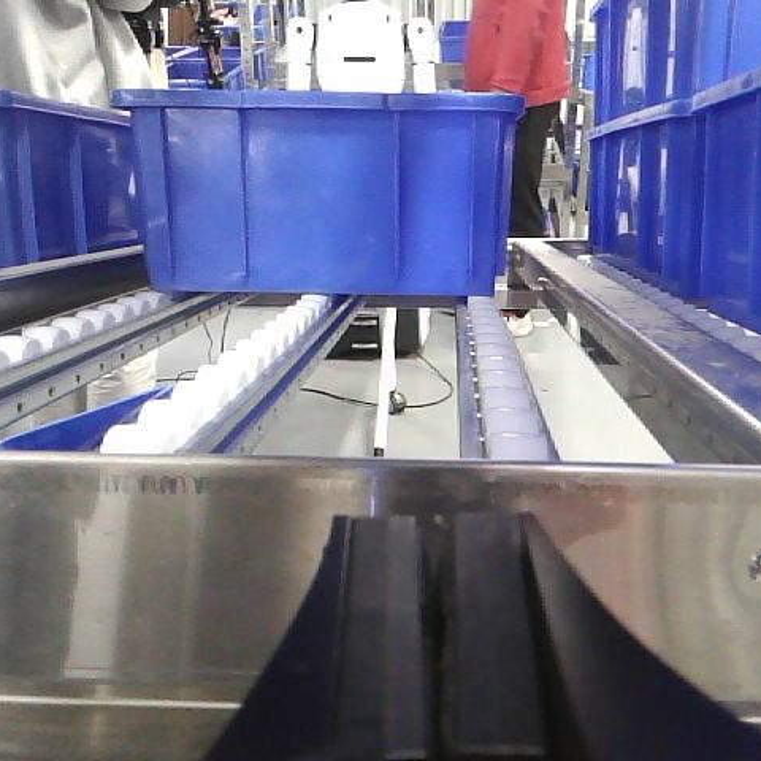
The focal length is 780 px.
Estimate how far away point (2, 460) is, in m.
0.218
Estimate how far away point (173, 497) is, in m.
0.217
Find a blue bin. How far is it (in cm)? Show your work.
Location: (308, 191)
Opposite edges: (142, 190), (510, 194)
Size in the image = sqrt((510 - 142)**2 + (194 - 190)**2) = 368 px
Real size ~ 32.1 cm
Depth = focal length * real size / size in the image = 780 * 32.1 / 368 = 68.0 cm
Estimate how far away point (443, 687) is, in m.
0.081
